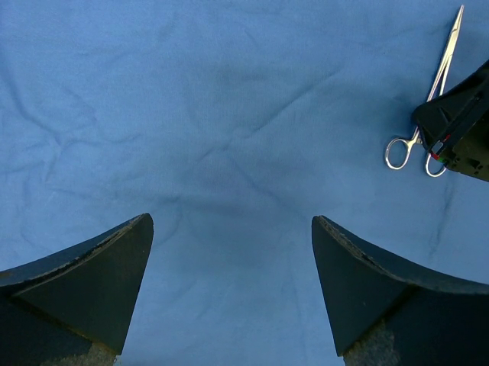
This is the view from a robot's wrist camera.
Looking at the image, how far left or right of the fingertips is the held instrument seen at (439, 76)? That's 19.3 cm to the right.
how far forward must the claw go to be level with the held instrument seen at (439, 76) Roughly 18.6 cm.
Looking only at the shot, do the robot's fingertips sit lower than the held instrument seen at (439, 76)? Yes.
